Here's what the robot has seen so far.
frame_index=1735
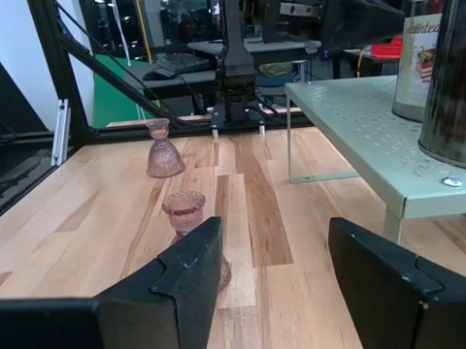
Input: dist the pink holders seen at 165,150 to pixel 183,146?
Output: 14.2 centimetres
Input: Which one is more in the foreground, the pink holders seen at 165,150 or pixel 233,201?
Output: pixel 233,201
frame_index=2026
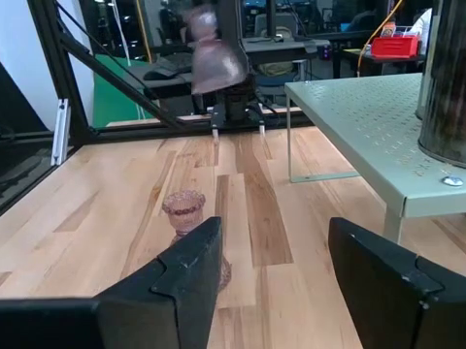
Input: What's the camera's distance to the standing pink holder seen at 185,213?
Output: 27.6 centimetres
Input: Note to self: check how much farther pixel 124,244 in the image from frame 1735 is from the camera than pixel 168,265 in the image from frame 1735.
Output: 31.7 centimetres
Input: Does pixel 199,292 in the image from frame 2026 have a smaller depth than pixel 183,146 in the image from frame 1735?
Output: yes
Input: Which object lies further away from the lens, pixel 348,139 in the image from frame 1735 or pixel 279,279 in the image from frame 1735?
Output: pixel 279,279 in the image from frame 1735
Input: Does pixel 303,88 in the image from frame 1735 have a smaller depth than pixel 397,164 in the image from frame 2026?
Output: no
